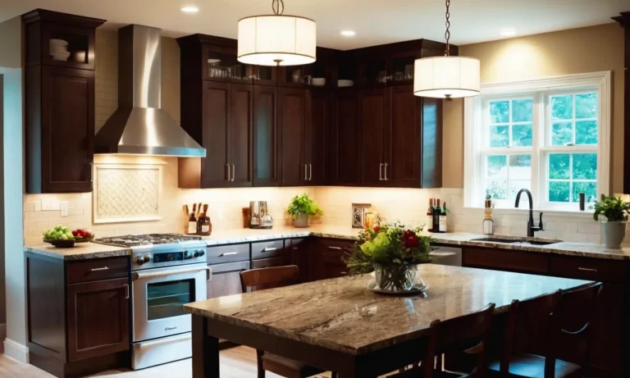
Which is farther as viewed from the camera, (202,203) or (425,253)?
(202,203)

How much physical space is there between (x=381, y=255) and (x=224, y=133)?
3.30m

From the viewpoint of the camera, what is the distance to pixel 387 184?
6641mm

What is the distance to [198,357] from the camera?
10.1ft

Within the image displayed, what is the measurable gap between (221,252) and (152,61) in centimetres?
172

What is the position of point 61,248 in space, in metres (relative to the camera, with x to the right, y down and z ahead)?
(-1.91, 0.45, 5.16)

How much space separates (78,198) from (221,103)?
151 centimetres

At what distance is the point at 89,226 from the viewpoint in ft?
18.7

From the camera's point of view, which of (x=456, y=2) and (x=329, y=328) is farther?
(x=456, y=2)

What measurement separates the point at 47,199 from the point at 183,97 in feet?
5.05

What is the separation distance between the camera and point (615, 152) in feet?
18.1

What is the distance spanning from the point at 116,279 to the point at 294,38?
2.81 m

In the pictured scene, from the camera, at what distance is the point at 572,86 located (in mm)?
5793

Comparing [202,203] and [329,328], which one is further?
[202,203]

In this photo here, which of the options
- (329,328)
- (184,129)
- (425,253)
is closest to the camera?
(329,328)

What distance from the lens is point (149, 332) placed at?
533 cm

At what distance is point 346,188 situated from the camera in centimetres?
730

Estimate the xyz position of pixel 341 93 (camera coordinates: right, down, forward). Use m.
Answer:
(0.27, -0.98, 7.04)

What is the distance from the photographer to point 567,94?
233 inches

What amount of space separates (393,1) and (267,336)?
2913 millimetres

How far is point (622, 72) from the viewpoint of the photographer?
544 cm

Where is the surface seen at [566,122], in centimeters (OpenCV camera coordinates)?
(218, -58, 594)

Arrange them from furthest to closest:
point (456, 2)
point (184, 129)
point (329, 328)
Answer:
point (184, 129) → point (456, 2) → point (329, 328)
